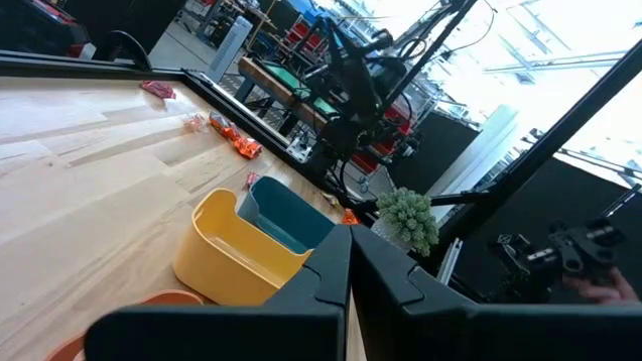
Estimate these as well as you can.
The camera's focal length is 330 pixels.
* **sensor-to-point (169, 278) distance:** 29 centimetres
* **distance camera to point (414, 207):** 67 centimetres
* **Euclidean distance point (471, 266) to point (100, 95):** 85 centimetres
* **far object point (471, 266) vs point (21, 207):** point (471, 266)
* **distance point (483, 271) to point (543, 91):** 409 centimetres
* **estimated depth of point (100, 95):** 47 centimetres
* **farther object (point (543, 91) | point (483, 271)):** point (543, 91)
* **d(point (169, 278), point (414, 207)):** 50 centimetres
